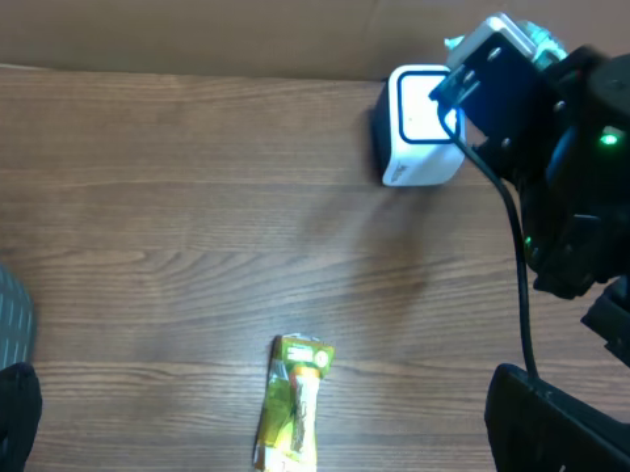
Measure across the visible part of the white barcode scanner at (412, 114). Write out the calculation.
Actual size ≈ 14.3 cm
Endpoints: (404, 65), (424, 186)
Size in the image = √((424 − 404)² + (186 − 65)²) = 123 px
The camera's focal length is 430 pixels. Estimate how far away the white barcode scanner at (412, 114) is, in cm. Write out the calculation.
Distance from the camera = focal length × actual size / size in the image = 430 × 14.3 / 123 = 50.0 cm
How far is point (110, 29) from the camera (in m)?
0.53
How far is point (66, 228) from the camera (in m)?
0.49
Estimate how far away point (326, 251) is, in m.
0.50
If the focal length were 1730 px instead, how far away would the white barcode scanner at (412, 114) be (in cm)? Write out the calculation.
Distance from the camera = focal length × actual size / size in the image = 1730 × 14.3 / 123 = 201.1 cm
